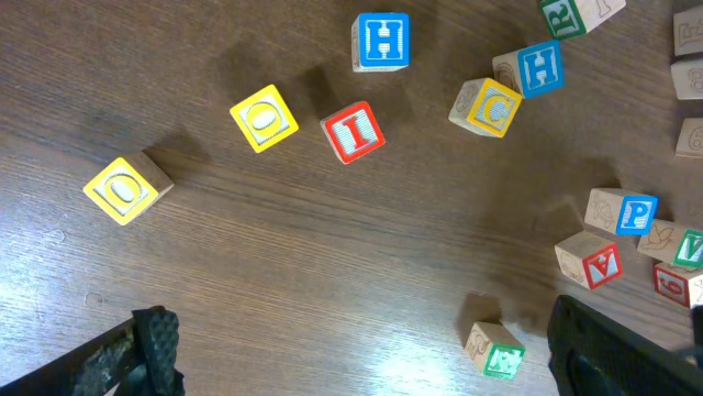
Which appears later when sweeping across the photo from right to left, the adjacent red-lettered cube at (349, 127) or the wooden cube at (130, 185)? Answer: the wooden cube
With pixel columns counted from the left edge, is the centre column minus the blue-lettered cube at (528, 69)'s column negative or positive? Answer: negative
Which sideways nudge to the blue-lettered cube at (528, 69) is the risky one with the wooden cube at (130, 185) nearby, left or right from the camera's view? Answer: left
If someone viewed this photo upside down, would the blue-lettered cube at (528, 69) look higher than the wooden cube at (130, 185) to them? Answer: no
